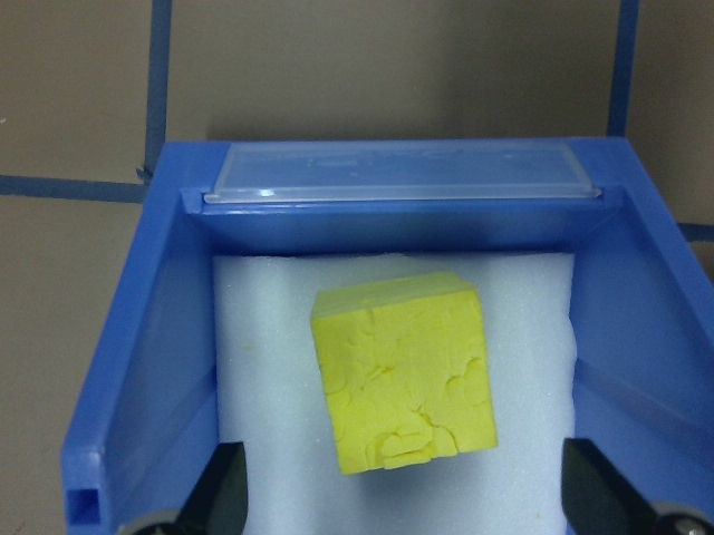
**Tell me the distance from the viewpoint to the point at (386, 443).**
7.3 inches

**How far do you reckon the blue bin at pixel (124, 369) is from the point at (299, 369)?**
3.9 inches

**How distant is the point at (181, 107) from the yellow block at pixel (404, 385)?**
6.9 inches

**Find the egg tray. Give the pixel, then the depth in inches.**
no egg tray in this image

